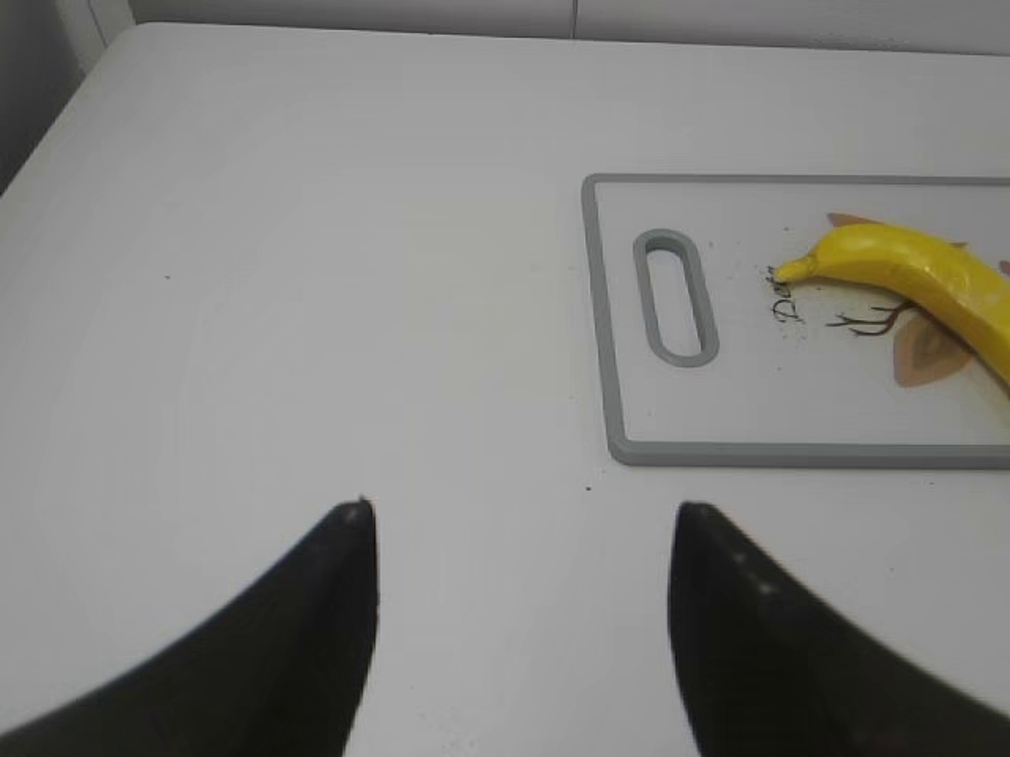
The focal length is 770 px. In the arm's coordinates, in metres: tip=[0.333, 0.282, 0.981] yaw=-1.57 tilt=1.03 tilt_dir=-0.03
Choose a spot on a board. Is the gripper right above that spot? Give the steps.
Board: at (608, 314)
Spot straight below the gripper: below the image
Offset right in the image ≈ 0.064 m
Offset up in the image ≈ 0.249 m
Image right, in the arm's axes = (cos(yaw), sin(yaw)) = (cos(-1.57), sin(-1.57)) = (0.001, -1.000)
Image up, in the arm's axes = (-sin(yaw), cos(yaw)) = (1.000, 0.001)
Move = offset right × image right + offset up × image up = 0.064 × (0.001, -1.000) + 0.249 × (1.000, 0.001) = (0.249, -0.064) m
Target = tip + move = (0.333, 0.282) + (0.249, -0.064) = (0.582, 0.218) m
Distance to move = √(0.249² + (-0.064)²) = 0.257 m
Lined up (within 0.02 m)? 0.257 ≥ 0.02, so no
